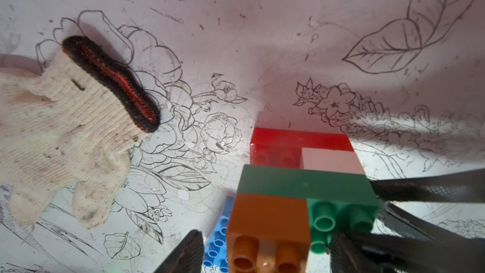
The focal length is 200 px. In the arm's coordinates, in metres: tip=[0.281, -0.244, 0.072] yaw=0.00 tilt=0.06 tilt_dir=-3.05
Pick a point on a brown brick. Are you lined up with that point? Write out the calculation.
Brown brick: at (267, 222)
Where the gripper would land: (268, 243)
Offset right in the picture ≈ 0.000 m
Offset up in the picture ≈ 0.022 m
Picture right, in the arm's axes = (cos(yaw), sin(yaw)) = (cos(0.00), sin(0.00)) = (1.000, 0.000)
Picture up, in the arm's axes = (-sin(yaw), cos(yaw)) = (0.000, 1.000)
Move = offset right * picture right + offset up * picture up = 0.000 * (1.000, 0.000) + 0.022 * (0.000, 1.000) = (0.000, 0.022) m
New position = tip + move = (0.281, -0.244) + (0.000, 0.022) = (0.281, -0.222) m
Length of the move = sqrt(0.000^2 + 0.022^2) = 0.022 m
Lined up (within 0.02 m)? 0.022 >= 0.02, so no
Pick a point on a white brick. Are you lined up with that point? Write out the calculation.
White brick: at (330, 160)
Where the gripper would land: (268, 243)
Offset right in the picture ≈ 0.032 m
Offset up in the picture ≈ 0.022 m
Picture right, in the arm's axes = (cos(yaw), sin(yaw)) = (cos(0.00), sin(0.00)) = (1.000, 0.000)
Picture up, in the arm's axes = (-sin(yaw), cos(yaw)) = (0.000, 1.000)
Move = offset right * picture right + offset up * picture up = 0.032 * (1.000, 0.000) + 0.022 * (0.000, 1.000) = (0.032, 0.022) m
New position = tip + move = (0.281, -0.244) + (0.032, 0.022) = (0.313, -0.222) m
Length of the move = sqrt(0.032^2 + 0.022^2) = 0.039 m
Lined up (within 0.02 m)? 0.039 >= 0.02, so no
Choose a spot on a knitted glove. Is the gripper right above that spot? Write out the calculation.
Knitted glove: at (59, 125)
Where the gripper would land: (268, 243)
Offset right in the picture ≈ -0.149 m
Offset up in the picture ≈ 0.025 m
Picture right, in the arm's axes = (cos(yaw), sin(yaw)) = (cos(0.00), sin(0.00)) = (1.000, 0.000)
Picture up, in the arm's axes = (-sin(yaw), cos(yaw)) = (0.000, 1.000)
Move = offset right * picture right + offset up * picture up = -0.149 * (1.000, 0.000) + 0.025 * (0.000, 1.000) = (-0.149, 0.025) m
New position = tip + move = (0.281, -0.244) + (-0.149, 0.025) = (0.132, -0.219) m
Length of the move = sqrt((-0.149)^2 + 0.025^2) = 0.151 m
Lined up (within 0.02 m)? 0.151 >= 0.02, so no
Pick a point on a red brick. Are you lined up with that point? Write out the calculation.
Red brick: at (298, 140)
Where the gripper would land: (268, 243)
Offset right in the picture ≈ 0.017 m
Offset up in the picture ≈ 0.022 m
Picture right, in the arm's axes = (cos(yaw), sin(yaw)) = (cos(0.00), sin(0.00)) = (1.000, 0.000)
Picture up, in the arm's axes = (-sin(yaw), cos(yaw)) = (0.000, 1.000)
Move = offset right * picture right + offset up * picture up = 0.017 * (1.000, 0.000) + 0.022 * (0.000, 1.000) = (0.017, 0.022) m
New position = tip + move = (0.281, -0.244) + (0.017, 0.022) = (0.298, -0.222) m
Length of the move = sqrt(0.017^2 + 0.022^2) = 0.028 m
Lined up (within 0.02 m)? 0.028 >= 0.02, so no
